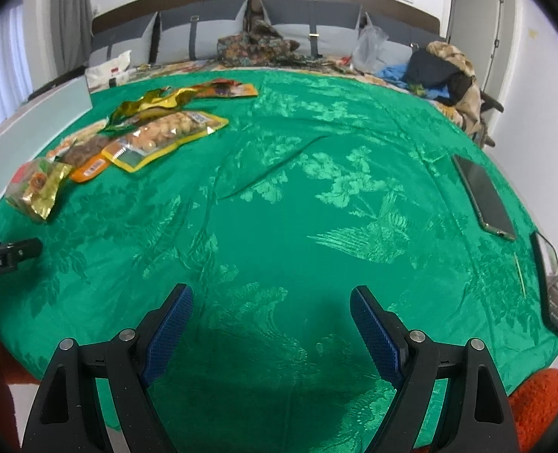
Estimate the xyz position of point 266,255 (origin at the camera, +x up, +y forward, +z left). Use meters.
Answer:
(-0.020, 0.161, 0.009)

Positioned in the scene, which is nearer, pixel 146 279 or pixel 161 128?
pixel 146 279

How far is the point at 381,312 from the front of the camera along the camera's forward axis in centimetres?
9.1

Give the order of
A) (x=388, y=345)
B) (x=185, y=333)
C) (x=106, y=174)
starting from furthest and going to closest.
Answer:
1. (x=106, y=174)
2. (x=185, y=333)
3. (x=388, y=345)

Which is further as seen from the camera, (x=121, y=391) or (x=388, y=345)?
(x=388, y=345)

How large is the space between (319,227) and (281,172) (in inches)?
2.93

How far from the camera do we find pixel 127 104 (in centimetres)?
28.8

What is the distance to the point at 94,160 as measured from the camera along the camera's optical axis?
227 mm

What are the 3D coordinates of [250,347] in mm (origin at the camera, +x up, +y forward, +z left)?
(-69, 120, 16)

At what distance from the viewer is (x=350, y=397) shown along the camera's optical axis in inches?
3.99

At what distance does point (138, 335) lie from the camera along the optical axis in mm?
68

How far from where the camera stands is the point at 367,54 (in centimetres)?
96.4

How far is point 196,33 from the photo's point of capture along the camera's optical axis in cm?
93.6

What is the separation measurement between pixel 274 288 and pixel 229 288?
0.03 meters

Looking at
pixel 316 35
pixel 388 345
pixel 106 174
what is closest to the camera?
pixel 388 345

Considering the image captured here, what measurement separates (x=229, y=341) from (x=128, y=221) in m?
0.14

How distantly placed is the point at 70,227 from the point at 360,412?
280mm

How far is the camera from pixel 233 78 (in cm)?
46.9

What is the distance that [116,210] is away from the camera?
7.04 inches

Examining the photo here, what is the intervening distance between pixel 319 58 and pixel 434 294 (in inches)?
47.91

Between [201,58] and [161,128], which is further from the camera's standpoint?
[201,58]

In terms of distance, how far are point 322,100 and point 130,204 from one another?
359mm

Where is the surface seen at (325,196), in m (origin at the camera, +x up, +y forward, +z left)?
(0.027, 0.204, -0.042)
